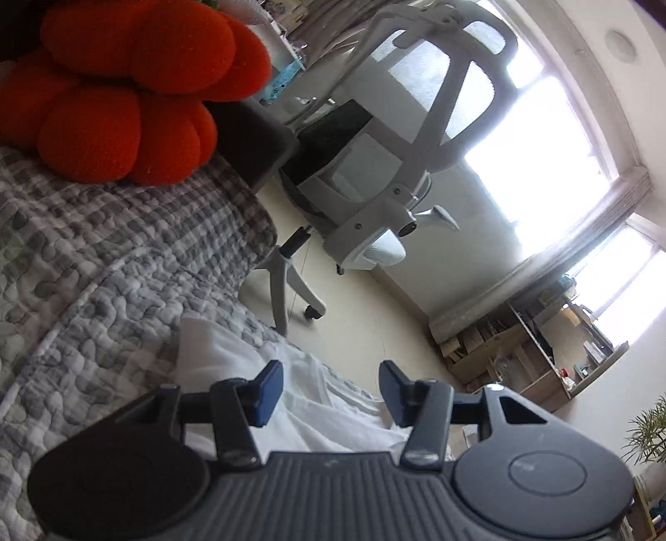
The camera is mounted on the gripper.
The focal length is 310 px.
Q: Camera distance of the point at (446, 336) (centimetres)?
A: 233.6
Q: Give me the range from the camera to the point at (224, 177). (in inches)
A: 20.8
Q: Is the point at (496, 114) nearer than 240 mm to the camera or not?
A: no
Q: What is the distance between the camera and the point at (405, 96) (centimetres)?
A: 173.2
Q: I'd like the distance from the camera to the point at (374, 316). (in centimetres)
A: 184.8
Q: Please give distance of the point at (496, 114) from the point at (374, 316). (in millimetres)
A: 1429
